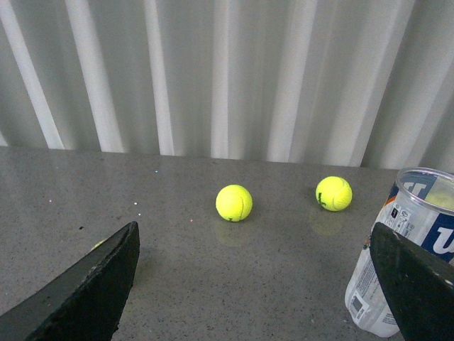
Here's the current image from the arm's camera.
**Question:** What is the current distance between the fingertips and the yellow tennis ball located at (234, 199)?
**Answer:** 16.1 inches

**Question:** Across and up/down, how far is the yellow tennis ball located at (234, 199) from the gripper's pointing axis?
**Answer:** 0.2 inches to the right, 8.8 inches down

